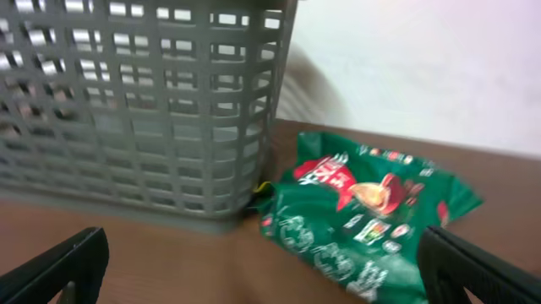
**Question:** When you look at this picture and think about how far things are from the camera, which would you say is nearer, the point at <286, 164> or the point at <353, 230>? Answer in a sentence.
**Answer:** Comparing the point at <286, 164> with the point at <353, 230>, the nearer to the camera is the point at <353, 230>.

**Question:** Compute the norm of the vector from the point at <160, 274> to the point at <416, 217>. Measure in mm. Answer in a sentence.
**Answer:** The Euclidean distance from the point at <160, 274> to the point at <416, 217> measures 259 mm.

**Question:** So is the point at <416, 217> further from the camera than 100 mm, would you say?
**Answer:** yes

**Question:** Depth of the point at <512, 147> from the viewer in mm? Answer in a sentence.
**Answer:** From where the picture was taken, the point at <512, 147> is about 562 mm away.

